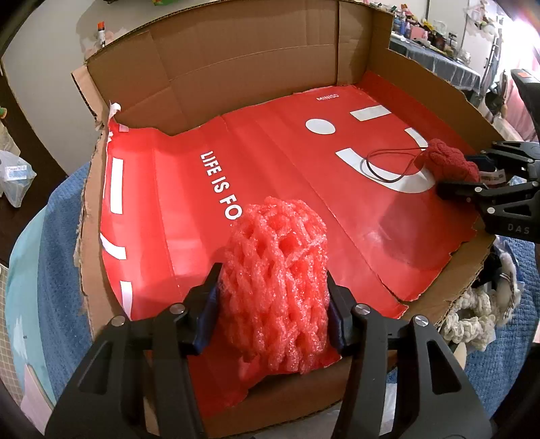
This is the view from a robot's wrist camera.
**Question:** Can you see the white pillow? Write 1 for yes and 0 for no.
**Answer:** 0

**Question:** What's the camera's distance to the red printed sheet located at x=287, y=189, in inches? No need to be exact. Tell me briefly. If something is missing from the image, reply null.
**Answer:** It's about 6 inches away.

